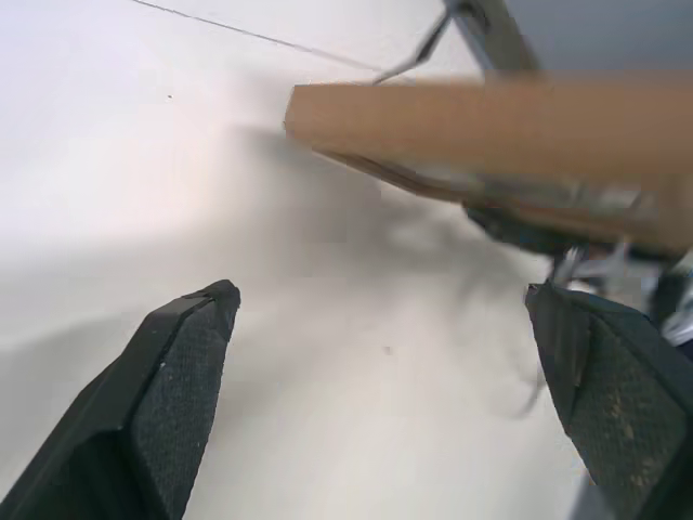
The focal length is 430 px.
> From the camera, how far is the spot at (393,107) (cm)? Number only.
12.8
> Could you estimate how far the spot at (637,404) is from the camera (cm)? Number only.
6.2
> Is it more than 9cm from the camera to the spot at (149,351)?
No.
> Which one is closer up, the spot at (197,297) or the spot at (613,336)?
spot at (613,336)
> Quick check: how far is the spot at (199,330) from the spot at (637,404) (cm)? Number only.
7.3
